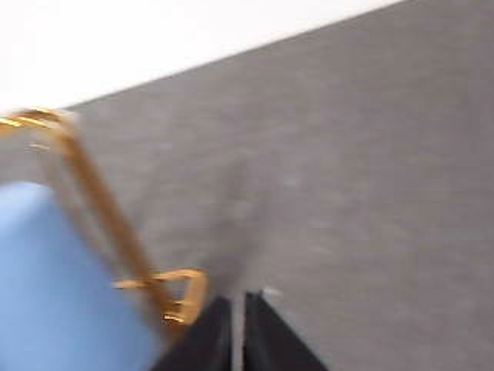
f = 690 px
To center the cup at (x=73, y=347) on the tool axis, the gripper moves 8 centimeters left and 14 centimeters down.
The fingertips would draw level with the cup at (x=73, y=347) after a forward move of 18 centimeters.
